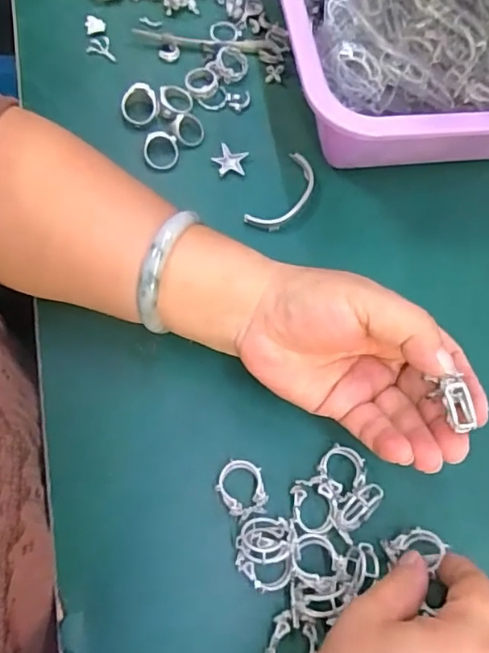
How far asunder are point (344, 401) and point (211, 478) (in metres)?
0.087

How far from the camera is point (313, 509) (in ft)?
0.995

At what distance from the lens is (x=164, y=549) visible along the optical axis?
0.931 ft

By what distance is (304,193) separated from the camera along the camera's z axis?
36.6 centimetres

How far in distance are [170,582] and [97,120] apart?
0.297 metres

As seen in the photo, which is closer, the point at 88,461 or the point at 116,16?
the point at 88,461

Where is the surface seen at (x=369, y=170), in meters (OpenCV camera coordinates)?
(0.088, -0.111, 0.384)

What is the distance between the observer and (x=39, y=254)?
28.0 centimetres

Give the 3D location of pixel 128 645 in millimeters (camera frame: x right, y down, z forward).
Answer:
(-57, 157, 267)

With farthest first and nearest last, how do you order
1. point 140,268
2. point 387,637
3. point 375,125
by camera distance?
point 375,125
point 140,268
point 387,637

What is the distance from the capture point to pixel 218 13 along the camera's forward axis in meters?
0.414

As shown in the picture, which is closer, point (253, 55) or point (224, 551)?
point (224, 551)

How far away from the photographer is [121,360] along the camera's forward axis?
32.5 cm

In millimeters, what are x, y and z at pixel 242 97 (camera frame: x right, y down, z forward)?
(-1, -165, 391)

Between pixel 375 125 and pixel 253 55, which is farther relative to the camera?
pixel 253 55

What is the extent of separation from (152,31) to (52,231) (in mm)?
209

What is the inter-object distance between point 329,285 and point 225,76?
0.725 feet

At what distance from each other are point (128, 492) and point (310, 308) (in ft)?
0.471

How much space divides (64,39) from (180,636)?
1.293 feet

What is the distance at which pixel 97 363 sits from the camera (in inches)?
12.77

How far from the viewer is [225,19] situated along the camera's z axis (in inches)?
16.24

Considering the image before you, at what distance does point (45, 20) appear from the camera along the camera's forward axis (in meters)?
0.396

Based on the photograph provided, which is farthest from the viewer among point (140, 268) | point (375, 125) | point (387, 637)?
point (375, 125)
